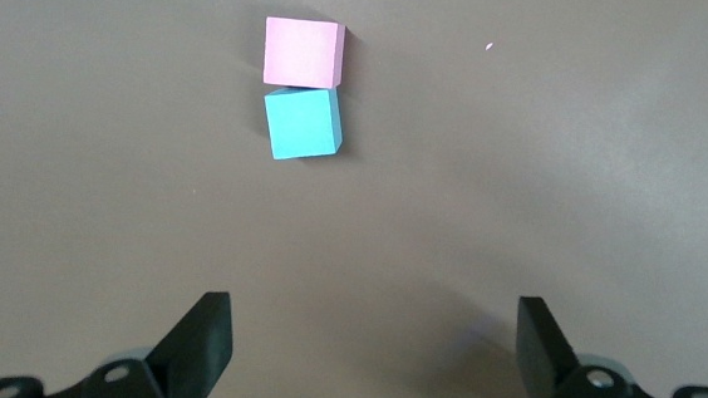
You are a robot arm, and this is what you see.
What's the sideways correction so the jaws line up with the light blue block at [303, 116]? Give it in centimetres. Maybe 8.5 centimetres left.
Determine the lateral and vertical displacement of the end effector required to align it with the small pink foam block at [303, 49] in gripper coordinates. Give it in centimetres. Shift 8.2 centimetres left and 11.6 centimetres up.
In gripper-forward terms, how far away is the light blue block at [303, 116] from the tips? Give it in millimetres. The light blue block at [303, 116]: 290 millimetres.
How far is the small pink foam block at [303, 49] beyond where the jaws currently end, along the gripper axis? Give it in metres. 0.284 metres or so.
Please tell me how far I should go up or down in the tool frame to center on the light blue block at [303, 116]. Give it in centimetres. You'd move 5.6 centimetres up.
